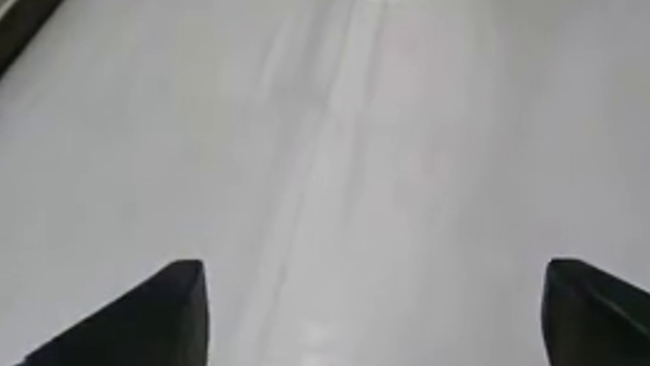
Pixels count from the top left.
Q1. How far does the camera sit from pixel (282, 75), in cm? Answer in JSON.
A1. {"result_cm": 54.2}

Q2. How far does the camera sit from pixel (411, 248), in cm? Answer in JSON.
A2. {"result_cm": 43.6}

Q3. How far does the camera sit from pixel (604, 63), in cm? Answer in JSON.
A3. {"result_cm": 54.2}

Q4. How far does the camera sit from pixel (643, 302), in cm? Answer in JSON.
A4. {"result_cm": 9.2}

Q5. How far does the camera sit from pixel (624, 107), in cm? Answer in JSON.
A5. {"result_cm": 51.2}

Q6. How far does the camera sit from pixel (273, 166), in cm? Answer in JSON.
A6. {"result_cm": 48.1}

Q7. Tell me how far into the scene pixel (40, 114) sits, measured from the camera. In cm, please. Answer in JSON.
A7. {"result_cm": 51.7}

